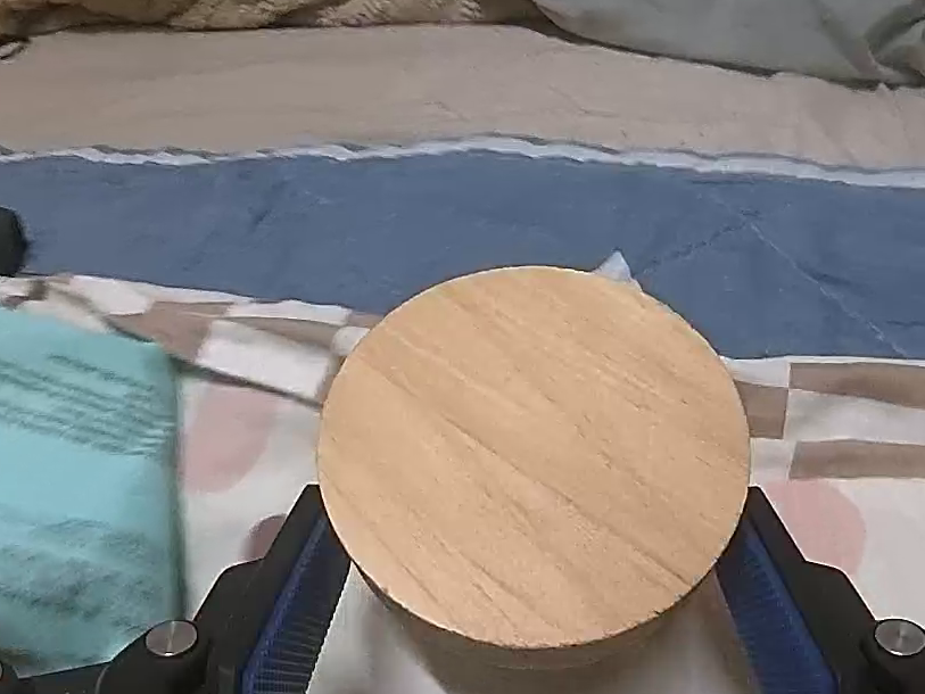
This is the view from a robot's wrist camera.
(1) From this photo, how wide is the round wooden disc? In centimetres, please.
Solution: 6.5 centimetres
